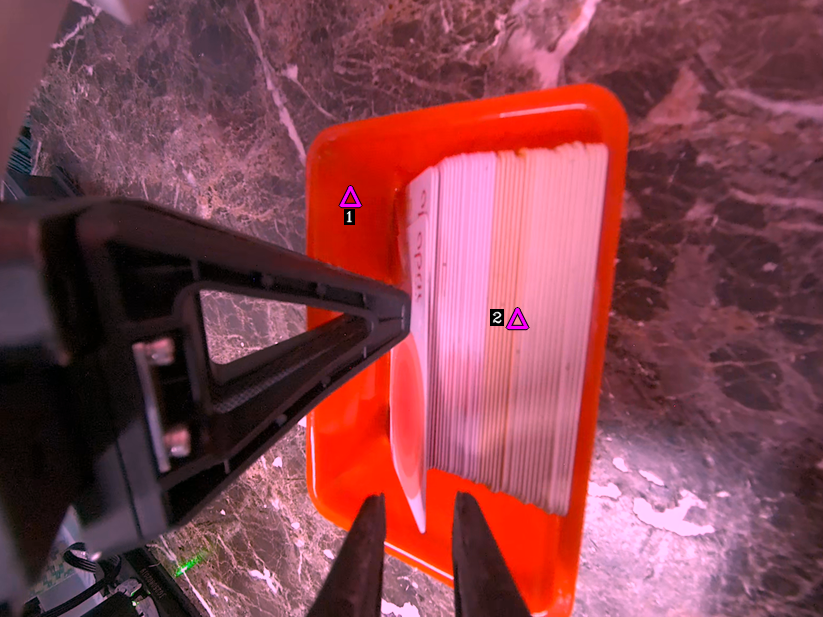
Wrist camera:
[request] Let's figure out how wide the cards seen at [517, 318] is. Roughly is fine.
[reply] 5 cm.
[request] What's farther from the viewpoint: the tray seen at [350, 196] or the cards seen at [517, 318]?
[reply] The tray.
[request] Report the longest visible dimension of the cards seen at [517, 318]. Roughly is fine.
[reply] 8 cm.
